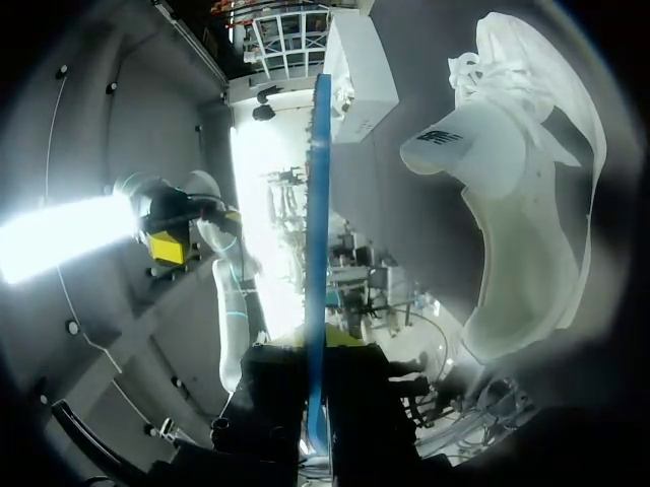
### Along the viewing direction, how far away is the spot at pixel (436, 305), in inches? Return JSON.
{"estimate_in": 63.3}

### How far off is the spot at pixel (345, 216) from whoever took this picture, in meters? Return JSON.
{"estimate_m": 1.328}

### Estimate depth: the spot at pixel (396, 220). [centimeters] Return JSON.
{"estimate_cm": 52.7}

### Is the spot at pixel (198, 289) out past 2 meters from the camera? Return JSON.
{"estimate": true}

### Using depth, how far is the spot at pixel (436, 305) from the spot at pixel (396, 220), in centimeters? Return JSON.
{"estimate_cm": 147.9}

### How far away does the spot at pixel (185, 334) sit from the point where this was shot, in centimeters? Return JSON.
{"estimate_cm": 246.8}

